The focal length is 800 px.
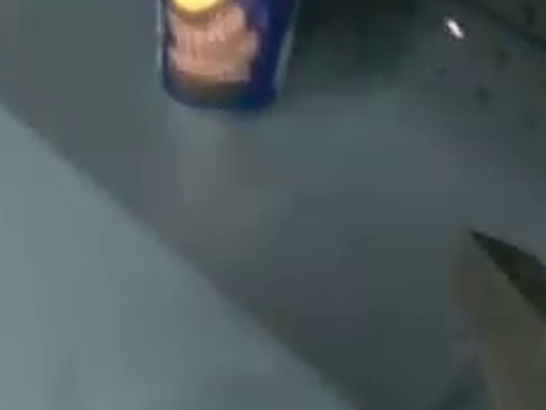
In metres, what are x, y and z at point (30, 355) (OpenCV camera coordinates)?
(-0.105, 0.065, 0.329)

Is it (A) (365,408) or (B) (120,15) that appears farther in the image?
(B) (120,15)

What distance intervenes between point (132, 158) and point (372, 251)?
0.410 feet

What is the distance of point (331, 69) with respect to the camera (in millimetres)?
443

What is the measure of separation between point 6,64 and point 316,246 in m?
0.20

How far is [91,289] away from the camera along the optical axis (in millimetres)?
352

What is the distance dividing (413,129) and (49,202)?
18.5 cm

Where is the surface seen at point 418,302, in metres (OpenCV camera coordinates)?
(0.061, 0.043, 0.367)

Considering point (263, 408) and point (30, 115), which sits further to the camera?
point (30, 115)

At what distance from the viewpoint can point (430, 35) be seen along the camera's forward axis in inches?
18.05

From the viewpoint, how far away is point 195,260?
367 mm

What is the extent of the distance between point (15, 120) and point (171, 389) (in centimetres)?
17.3

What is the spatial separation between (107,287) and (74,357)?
0.04 m

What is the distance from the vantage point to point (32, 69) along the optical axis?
429 mm

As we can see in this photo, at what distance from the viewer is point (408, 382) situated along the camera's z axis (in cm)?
34.4

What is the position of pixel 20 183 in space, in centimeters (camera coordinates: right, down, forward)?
(-12.5, -1.2, 38.2)

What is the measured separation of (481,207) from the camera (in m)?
0.40

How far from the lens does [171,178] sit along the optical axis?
395 mm

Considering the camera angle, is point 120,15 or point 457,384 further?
point 120,15

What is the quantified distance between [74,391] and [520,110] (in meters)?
0.26

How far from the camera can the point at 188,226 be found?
37.9cm
